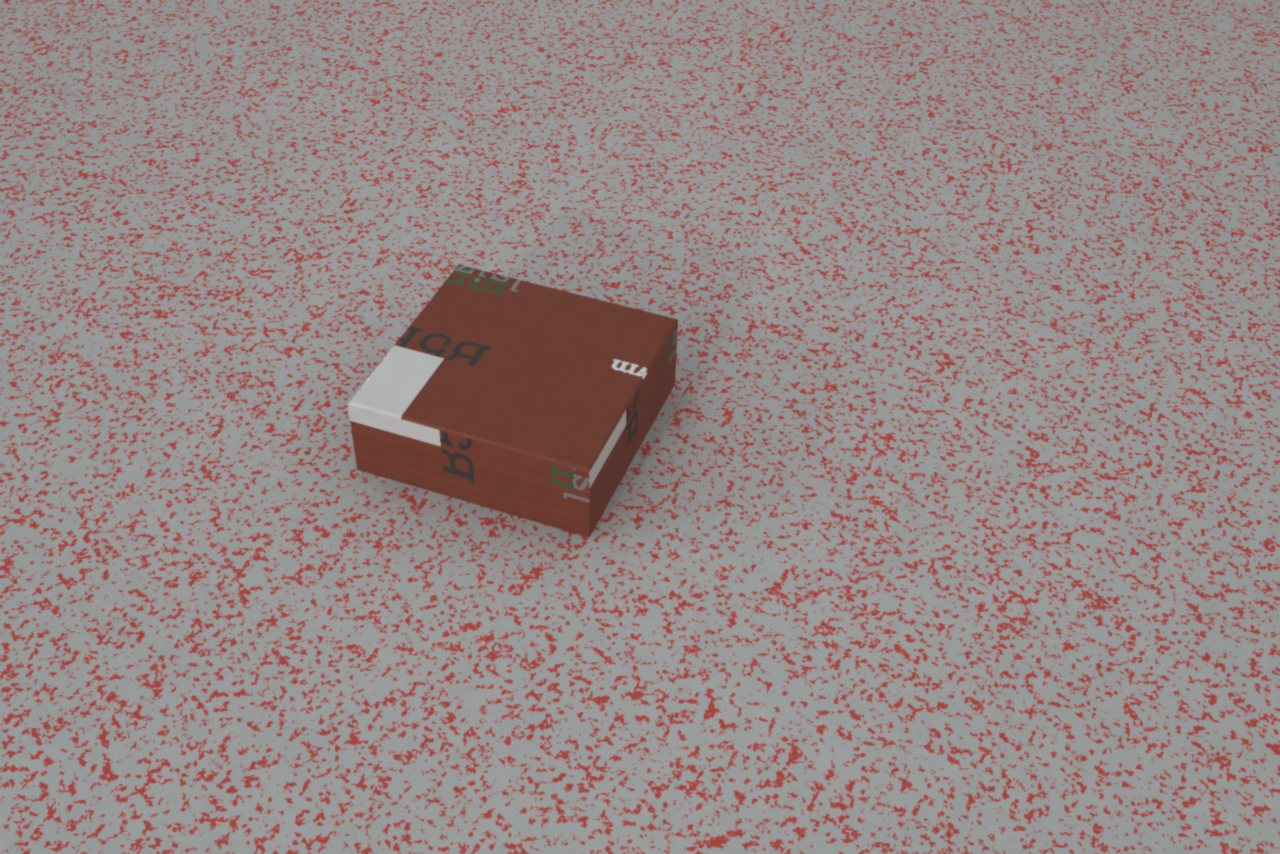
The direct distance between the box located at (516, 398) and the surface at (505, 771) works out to 0.12 m.
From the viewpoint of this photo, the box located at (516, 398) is 0.46 m away.
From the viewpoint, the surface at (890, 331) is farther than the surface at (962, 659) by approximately 0.11 m.
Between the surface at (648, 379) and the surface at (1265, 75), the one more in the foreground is the surface at (648, 379).
